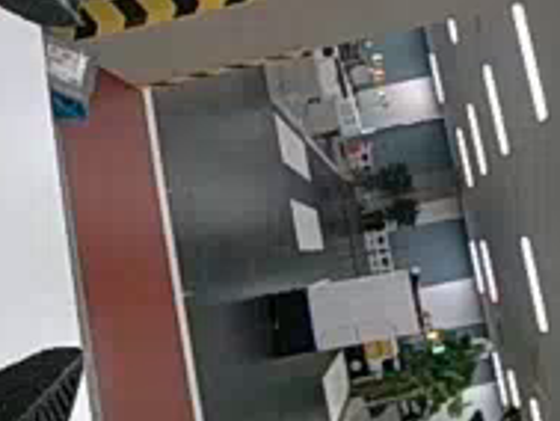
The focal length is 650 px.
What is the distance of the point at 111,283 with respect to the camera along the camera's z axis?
2.53m

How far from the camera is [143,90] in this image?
3.28m

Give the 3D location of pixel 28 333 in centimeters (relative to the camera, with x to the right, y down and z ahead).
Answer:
(-18.9, 9.3, 50.8)

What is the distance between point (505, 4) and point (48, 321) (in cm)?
271.8

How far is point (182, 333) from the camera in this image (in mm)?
3143

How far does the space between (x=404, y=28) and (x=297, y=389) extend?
349.9 cm

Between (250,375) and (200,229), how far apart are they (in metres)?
1.05

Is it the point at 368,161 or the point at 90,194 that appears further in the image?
the point at 368,161

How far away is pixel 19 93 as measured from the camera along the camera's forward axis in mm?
558

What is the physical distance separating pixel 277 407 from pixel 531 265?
519.1cm

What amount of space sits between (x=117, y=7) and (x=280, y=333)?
3.40m

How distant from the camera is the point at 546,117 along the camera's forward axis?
20.305 feet

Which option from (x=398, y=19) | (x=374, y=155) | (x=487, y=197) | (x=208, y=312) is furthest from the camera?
(x=374, y=155)

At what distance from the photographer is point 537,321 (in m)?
8.66

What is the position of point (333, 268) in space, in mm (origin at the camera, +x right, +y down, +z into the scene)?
(799, 844, 9463)

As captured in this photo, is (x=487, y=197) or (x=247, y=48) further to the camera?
(x=487, y=197)

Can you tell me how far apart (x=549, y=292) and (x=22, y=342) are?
26.525 feet

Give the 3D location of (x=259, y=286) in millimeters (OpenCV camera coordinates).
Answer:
(-143, 560, 4858)

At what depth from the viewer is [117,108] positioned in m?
2.92

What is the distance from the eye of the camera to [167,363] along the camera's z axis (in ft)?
9.58

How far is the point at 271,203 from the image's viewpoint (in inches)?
231.76

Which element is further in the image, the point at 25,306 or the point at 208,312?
the point at 208,312

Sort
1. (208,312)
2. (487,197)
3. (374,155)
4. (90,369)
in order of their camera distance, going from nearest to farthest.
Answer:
1. (90,369)
2. (208,312)
3. (487,197)
4. (374,155)
